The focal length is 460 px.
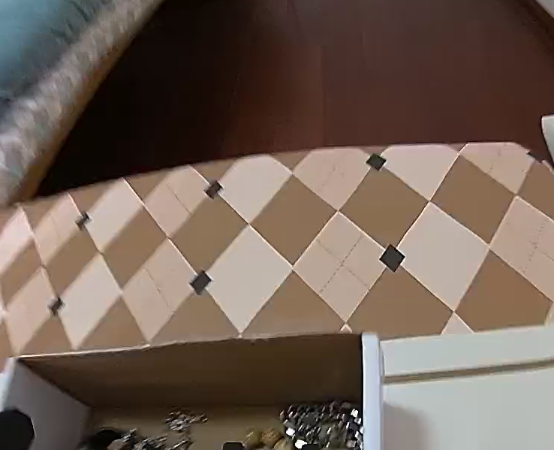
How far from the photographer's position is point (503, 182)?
28.7 cm

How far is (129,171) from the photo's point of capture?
3.939ft

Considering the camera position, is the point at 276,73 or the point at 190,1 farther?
the point at 190,1

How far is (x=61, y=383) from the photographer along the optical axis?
0.22 m

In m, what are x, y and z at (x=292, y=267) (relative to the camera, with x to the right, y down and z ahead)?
(0.009, 0.026, 0.281)

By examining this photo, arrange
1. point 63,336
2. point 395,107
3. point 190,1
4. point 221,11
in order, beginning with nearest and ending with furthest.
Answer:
point 63,336, point 395,107, point 221,11, point 190,1

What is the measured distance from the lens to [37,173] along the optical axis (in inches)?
24.89

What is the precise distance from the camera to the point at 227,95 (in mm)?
1318

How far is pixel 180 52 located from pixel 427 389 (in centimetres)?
166.3

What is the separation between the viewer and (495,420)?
7.54 inches

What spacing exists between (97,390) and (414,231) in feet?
0.68

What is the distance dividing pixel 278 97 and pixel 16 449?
1.19 meters

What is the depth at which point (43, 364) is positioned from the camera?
0.666 feet

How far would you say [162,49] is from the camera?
1705 millimetres

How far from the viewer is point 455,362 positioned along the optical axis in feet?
0.71

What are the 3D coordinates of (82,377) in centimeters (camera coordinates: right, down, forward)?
(-9.9, 7.3, 21.1)

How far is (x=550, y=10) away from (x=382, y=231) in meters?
1.38

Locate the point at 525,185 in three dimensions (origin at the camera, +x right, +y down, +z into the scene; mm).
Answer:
(166, -35, 282)

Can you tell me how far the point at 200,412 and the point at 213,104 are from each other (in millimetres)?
1172

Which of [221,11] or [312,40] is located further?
[221,11]

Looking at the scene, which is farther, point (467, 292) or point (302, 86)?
point (302, 86)

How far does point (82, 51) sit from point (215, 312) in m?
0.68

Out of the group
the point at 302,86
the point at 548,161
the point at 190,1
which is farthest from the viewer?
the point at 190,1
